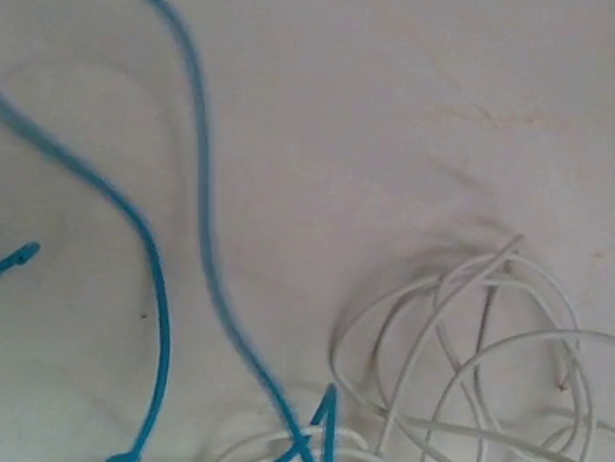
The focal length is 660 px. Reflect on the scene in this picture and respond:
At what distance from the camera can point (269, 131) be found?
136mm

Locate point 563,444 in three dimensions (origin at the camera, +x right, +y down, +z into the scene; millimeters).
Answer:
(68, 57, 173)

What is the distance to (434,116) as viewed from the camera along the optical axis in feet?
0.50

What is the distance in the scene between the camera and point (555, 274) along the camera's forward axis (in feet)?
0.55

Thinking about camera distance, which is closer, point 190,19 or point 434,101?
point 190,19

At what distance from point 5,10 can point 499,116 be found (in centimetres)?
10.9

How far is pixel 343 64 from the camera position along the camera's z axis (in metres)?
0.14

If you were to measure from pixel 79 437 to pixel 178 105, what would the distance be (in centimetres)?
6.6

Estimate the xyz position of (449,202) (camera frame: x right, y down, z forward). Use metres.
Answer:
(0.033, -0.007, 0.155)

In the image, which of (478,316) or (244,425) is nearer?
(244,425)

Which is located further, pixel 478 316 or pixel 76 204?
pixel 478 316

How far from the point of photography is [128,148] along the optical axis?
125mm

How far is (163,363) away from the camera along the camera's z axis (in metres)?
0.13

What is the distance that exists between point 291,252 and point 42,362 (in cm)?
5.3

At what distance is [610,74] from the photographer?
0.17 m

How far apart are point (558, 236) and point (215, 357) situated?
9.4 cm

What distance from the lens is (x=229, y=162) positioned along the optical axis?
133 mm
